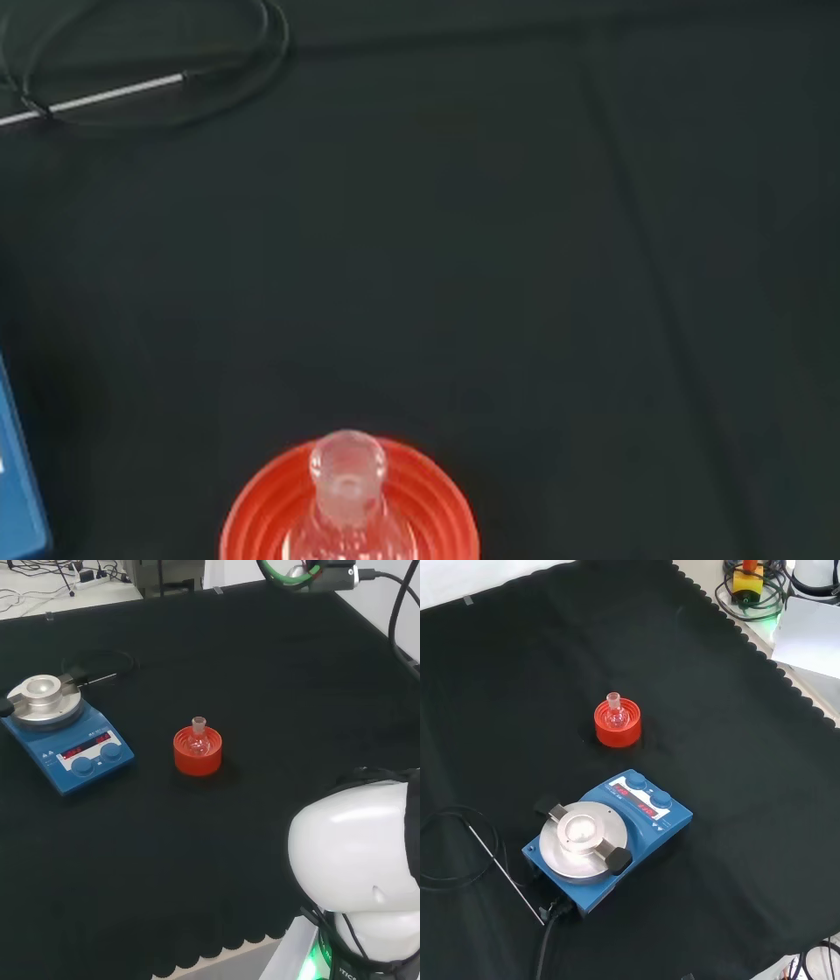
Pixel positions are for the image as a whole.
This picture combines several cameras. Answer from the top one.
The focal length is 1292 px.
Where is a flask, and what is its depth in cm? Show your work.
Position in the image: (346, 533)
Edges: (300, 523), (407, 523)
Size in pixels = 407 - 300 = 107 px
Real size ≈ 4.0 cm
Depth = focal length × real size / size in pixels = 1292 × 4.0 / 107 = 48.3 cm
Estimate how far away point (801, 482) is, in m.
0.533
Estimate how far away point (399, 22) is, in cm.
79.7
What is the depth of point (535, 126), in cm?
71.3
